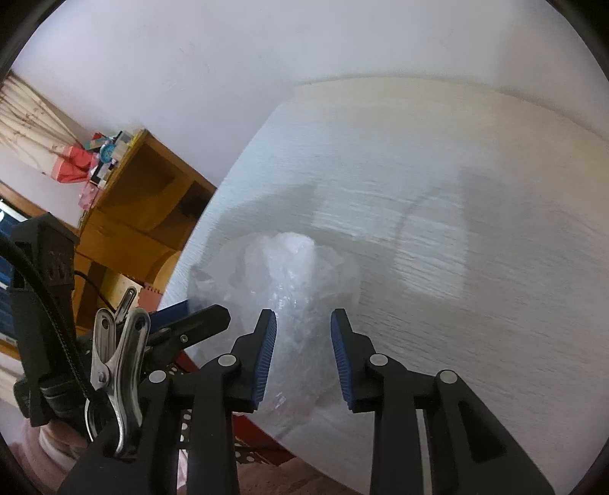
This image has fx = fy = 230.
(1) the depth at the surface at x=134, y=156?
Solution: 36.8 in
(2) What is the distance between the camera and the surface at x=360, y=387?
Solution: 2.6 in
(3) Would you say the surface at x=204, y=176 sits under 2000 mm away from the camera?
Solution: yes
